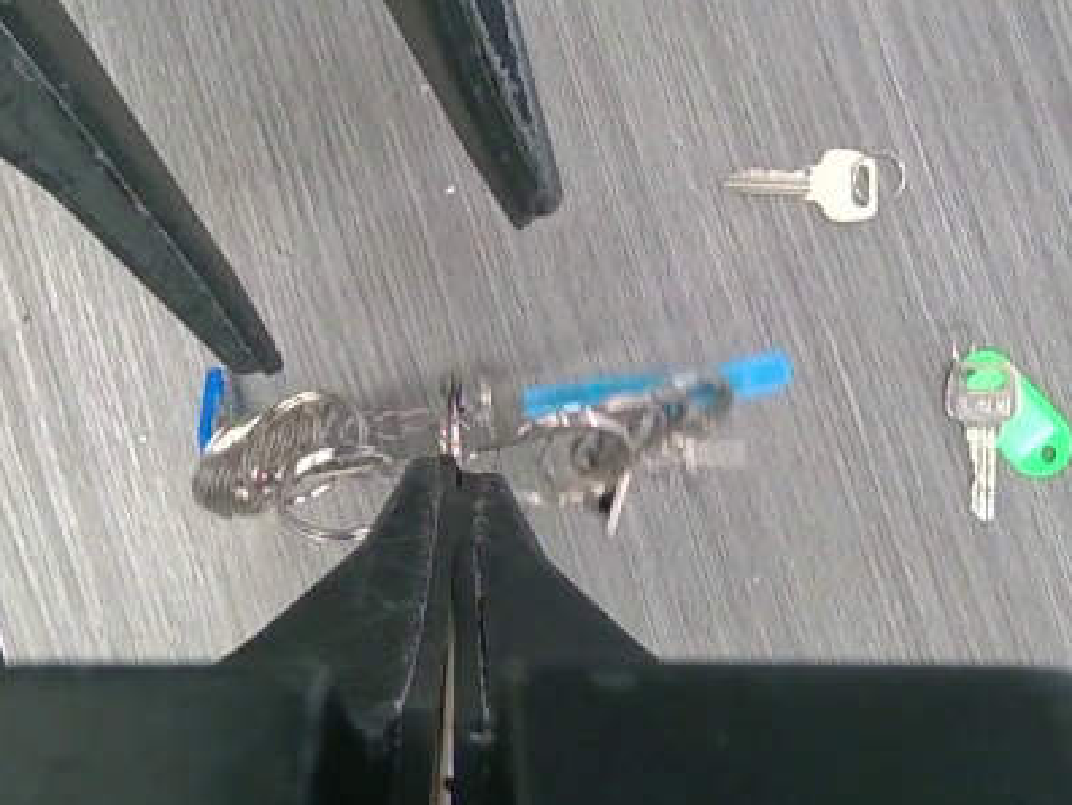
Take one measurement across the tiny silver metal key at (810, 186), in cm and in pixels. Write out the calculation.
True span: about 5.2 cm
Edge pixels: (725, 186), (876, 186)
Span in pixels = 876 - 725 = 151 px
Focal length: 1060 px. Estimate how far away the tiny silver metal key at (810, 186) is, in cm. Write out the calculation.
Depth = focal length * true span / span in pixels = 1060 * 5.2 / 151 = 36.5 cm
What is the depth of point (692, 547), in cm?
34.1
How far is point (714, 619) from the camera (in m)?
0.340
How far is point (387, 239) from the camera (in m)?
0.338
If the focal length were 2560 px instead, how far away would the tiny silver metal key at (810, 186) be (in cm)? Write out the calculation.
Depth = focal length * true span / span in pixels = 2560 * 5.2 / 151 = 88.2 cm
